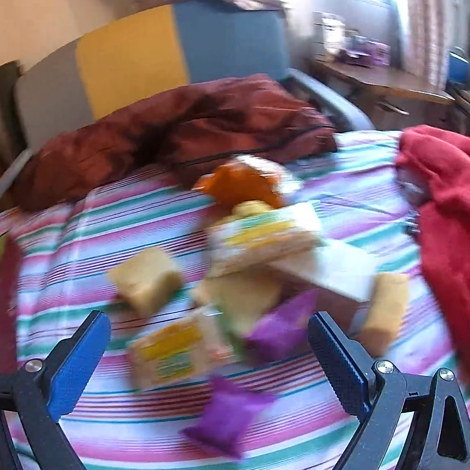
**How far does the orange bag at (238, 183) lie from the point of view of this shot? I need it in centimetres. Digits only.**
28.5

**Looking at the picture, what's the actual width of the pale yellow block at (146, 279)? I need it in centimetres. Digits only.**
6.3

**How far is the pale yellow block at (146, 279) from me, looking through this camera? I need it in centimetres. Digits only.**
23.4

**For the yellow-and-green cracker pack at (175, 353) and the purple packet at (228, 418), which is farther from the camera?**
yellow-and-green cracker pack

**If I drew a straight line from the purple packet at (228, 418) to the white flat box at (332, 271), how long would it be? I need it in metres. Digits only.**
0.139

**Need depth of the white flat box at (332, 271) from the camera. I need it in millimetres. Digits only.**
186

